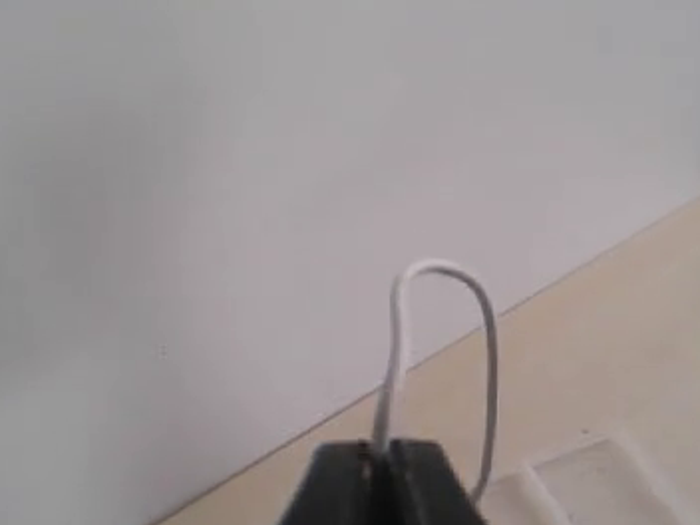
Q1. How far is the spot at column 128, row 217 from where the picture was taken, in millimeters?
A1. Looks like 579 mm.

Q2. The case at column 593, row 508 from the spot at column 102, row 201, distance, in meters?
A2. They're about 0.451 m apart.

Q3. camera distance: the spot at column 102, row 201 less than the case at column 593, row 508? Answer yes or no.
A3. yes

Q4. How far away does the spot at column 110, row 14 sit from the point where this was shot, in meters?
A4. Somewhere near 0.498 m.

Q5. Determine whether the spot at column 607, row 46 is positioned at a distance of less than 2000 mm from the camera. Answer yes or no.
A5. yes

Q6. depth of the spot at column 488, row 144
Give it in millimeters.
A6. Close to 758 mm.

